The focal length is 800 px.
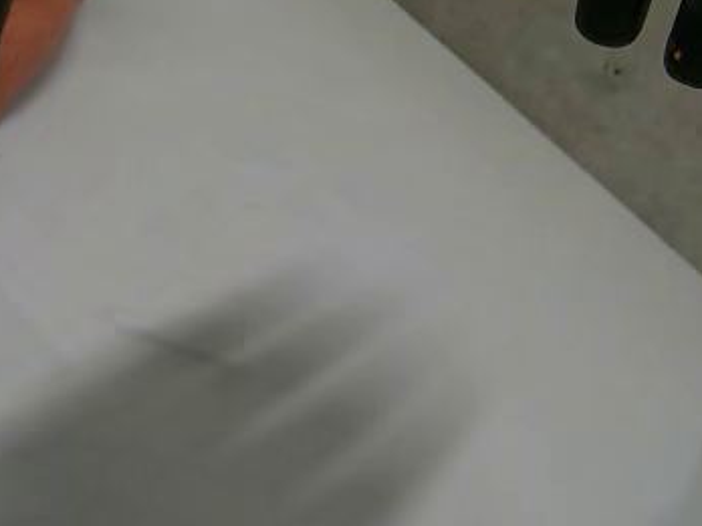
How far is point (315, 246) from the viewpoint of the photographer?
0.332 metres

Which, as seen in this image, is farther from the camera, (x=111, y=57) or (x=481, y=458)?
(x=111, y=57)

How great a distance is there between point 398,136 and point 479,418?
8.48 inches

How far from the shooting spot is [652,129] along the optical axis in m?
0.642

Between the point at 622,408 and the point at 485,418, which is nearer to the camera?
the point at 485,418

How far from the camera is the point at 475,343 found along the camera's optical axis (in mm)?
347

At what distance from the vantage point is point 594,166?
26.48 inches

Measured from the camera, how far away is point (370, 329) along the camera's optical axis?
311mm

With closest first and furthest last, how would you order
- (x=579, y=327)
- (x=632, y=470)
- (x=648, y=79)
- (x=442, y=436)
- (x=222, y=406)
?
(x=222, y=406)
(x=442, y=436)
(x=632, y=470)
(x=579, y=327)
(x=648, y=79)

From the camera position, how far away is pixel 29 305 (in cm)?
22.5

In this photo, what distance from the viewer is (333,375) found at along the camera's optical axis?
0.912 feet

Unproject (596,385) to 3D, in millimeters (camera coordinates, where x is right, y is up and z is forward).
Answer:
(119, -60, 383)

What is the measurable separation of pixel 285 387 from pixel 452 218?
0.199m

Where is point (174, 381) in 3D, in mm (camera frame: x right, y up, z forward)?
(-52, -35, 235)

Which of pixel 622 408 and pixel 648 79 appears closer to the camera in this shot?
pixel 622 408

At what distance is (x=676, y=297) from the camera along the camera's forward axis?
564 millimetres

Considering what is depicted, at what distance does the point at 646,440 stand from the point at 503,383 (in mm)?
90

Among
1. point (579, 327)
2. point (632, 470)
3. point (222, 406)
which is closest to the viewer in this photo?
point (222, 406)

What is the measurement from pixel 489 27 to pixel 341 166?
351 millimetres

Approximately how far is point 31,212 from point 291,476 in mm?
116

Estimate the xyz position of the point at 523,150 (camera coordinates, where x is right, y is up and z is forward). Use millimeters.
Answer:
(133, 87, 610)

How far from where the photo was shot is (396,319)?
326 millimetres

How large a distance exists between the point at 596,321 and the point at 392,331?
172 mm
